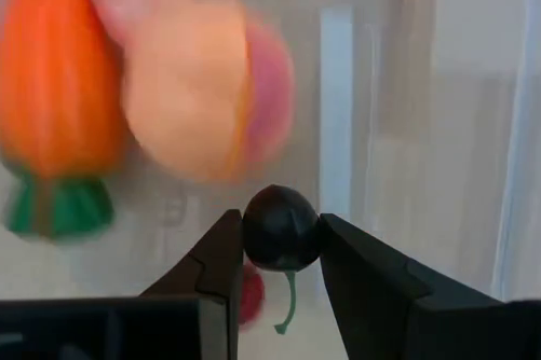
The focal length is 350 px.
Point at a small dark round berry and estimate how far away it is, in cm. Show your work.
Pixel: (280, 227)
Edges: (249, 259), (315, 259)
Size in pixels = 315 - 249 = 66 px
Actual size ≈ 1.8 cm
Depth = focal length × actual size / size in pixels = 350 × 1.8 / 66 = 9.5 cm
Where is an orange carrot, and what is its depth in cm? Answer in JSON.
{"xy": [46, 91], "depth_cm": 9.9}
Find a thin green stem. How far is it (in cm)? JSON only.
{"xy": [293, 294], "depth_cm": 14.2}
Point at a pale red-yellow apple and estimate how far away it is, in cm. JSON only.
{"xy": [203, 91], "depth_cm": 8.9}
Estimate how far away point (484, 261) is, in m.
0.140
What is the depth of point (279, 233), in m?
0.093
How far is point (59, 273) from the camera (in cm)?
14.3
